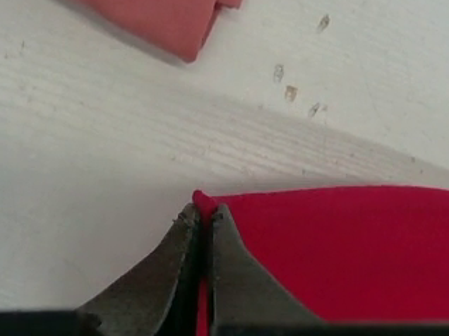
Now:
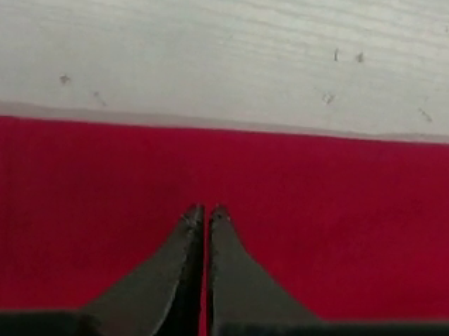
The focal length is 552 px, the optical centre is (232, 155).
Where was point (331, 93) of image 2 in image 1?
out of view
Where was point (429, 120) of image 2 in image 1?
out of view
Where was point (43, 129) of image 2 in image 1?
out of view
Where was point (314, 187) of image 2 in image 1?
out of view
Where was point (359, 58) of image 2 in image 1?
out of view
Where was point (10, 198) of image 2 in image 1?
out of view
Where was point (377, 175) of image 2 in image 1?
out of view
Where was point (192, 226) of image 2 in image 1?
on the gripper
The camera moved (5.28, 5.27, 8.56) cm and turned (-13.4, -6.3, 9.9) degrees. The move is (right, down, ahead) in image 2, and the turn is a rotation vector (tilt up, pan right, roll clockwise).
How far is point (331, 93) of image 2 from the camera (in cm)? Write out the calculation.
In image 1: out of view, so can't triangulate
Estimated depth ≈ 18.1 cm
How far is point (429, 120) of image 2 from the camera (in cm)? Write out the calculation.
In image 1: out of view, so can't triangulate
Estimated depth ≈ 18.4 cm
